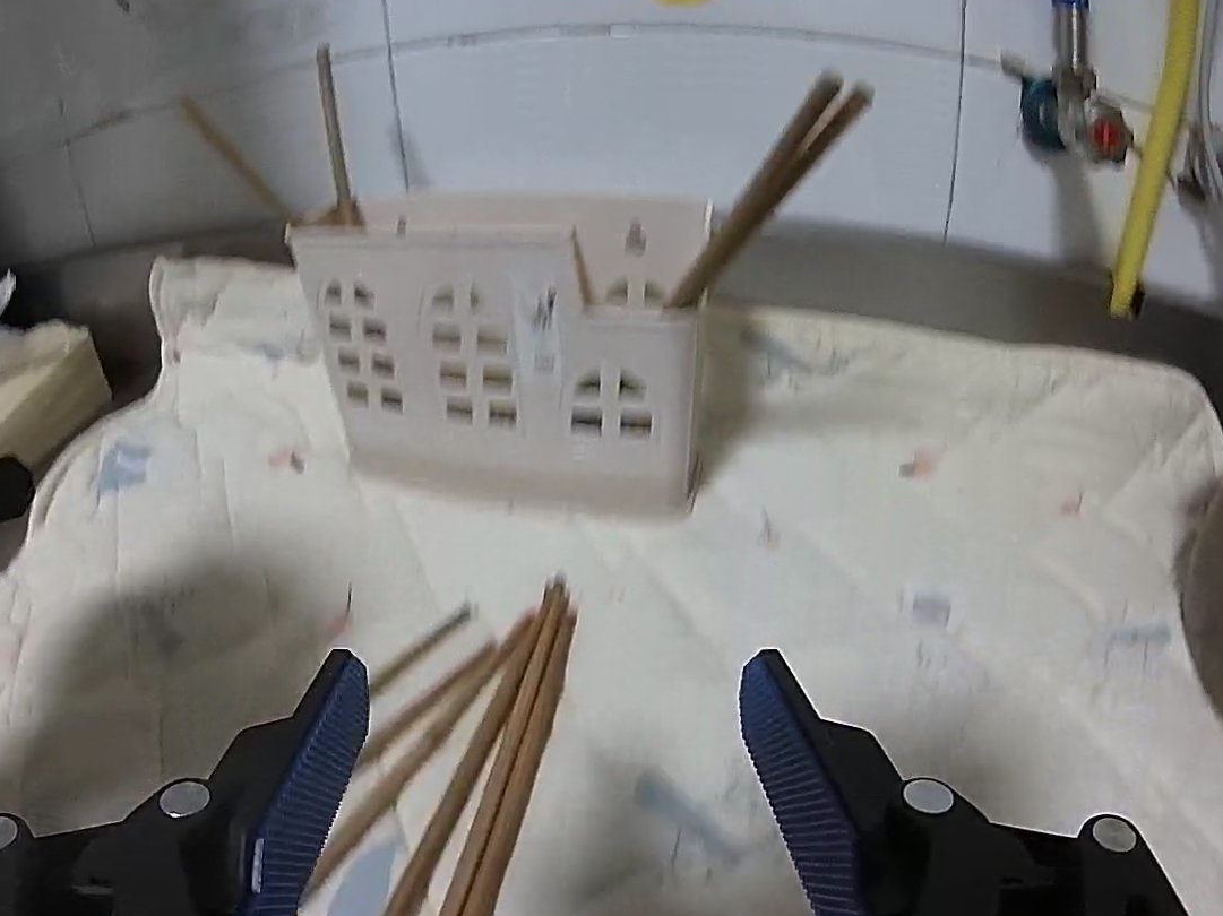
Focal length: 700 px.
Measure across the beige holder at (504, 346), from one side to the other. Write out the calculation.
True span ≈ 15.0 cm
Opposite edges: (492, 495), (499, 195)
Apparent span = √((499 - 492)² + (495 - 195)²) = 300 px
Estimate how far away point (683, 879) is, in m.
0.195
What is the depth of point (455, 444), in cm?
34.1
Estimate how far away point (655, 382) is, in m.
0.291
